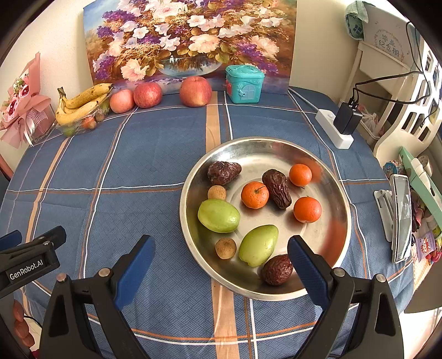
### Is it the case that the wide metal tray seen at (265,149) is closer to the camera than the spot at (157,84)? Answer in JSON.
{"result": true}

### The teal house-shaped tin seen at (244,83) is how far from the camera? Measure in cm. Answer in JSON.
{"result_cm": 32.8}

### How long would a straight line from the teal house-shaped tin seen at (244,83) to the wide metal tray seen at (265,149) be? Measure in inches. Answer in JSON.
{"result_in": 7.3}

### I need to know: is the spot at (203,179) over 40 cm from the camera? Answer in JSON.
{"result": false}

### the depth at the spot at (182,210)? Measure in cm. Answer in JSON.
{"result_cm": 19.5}

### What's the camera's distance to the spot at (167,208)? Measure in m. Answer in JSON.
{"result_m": 0.231}

